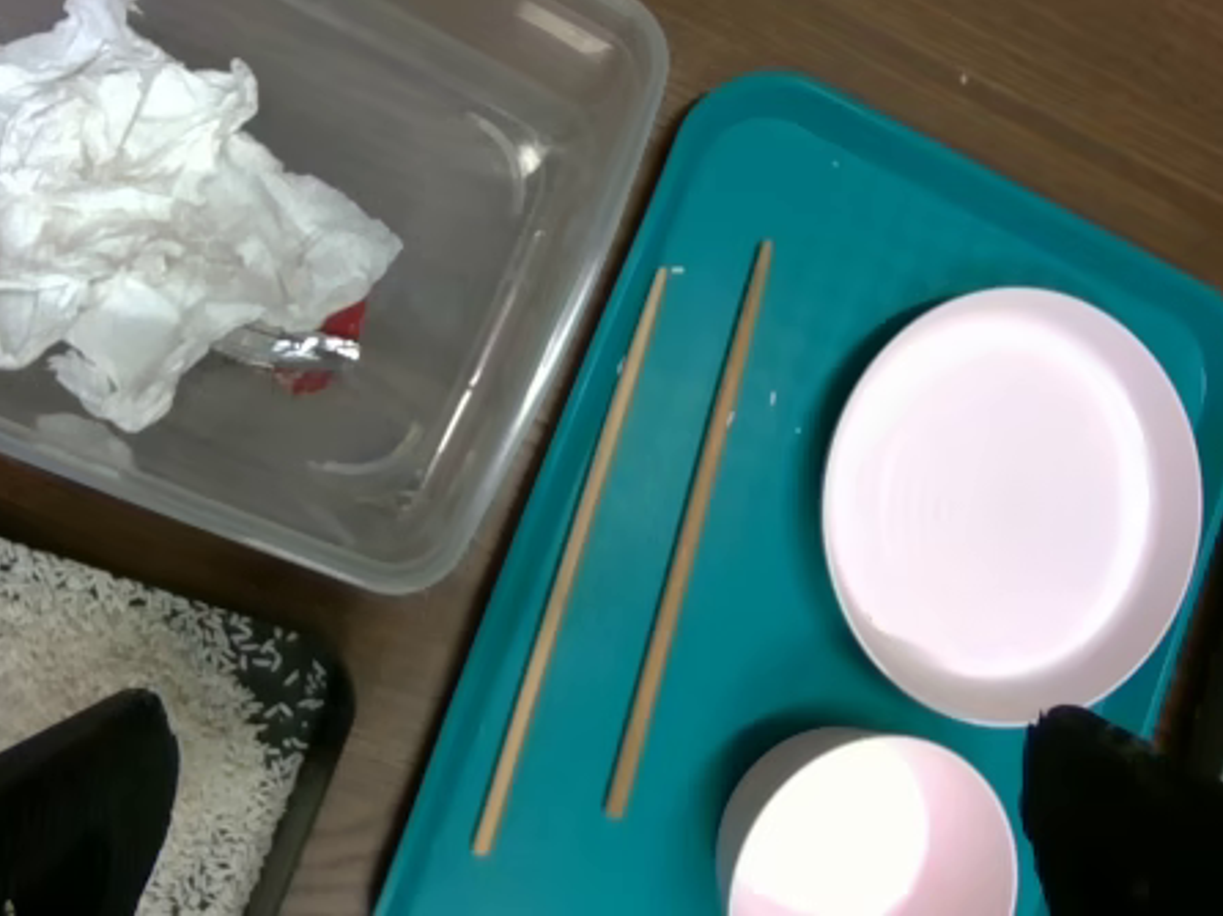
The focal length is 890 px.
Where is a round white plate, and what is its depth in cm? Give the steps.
Pixel: (1013, 508)
Edge pixels: (1011, 289), (1011, 722)
Span in pixels = 722 - 289 = 433 px
Physical span ≈ 18.6 cm
Depth = focal length × physical span / span in pixels = 890 × 18.6 / 433 = 38.2 cm
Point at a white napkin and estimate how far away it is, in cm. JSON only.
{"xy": [141, 239], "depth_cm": 26.8}
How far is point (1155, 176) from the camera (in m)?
0.419
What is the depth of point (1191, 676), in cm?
41.5
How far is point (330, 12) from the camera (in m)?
0.332
